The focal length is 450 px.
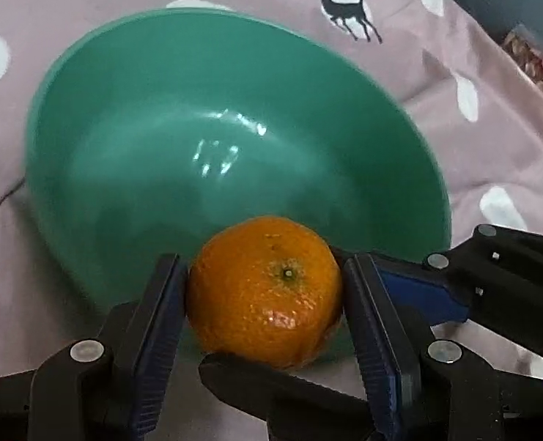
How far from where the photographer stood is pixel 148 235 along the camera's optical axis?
0.239 m

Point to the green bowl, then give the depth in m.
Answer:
[126, 118], 0.253 m

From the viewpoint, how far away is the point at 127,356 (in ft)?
0.268

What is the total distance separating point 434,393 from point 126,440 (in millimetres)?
56

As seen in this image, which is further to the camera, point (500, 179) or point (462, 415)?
point (500, 179)

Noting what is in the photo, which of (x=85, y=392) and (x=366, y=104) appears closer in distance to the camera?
(x=85, y=392)

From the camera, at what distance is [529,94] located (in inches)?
20.43

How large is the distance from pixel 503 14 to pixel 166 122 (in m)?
0.526

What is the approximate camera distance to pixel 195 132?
281mm

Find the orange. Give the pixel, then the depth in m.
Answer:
[265, 290], 0.108 m

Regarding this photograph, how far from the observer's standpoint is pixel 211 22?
246 millimetres

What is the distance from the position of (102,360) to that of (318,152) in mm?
241

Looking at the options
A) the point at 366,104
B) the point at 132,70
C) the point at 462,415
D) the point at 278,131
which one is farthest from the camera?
the point at 278,131

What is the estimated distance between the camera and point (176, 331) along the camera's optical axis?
4.07 inches

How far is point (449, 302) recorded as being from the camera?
12.7cm

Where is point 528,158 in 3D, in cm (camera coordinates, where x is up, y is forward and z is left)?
(6.6, 49.2, -31.9)

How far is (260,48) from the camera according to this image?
0.872 feet

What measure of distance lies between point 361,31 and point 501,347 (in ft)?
1.189

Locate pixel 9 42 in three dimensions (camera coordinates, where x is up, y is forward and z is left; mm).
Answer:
(123, 272, 193)
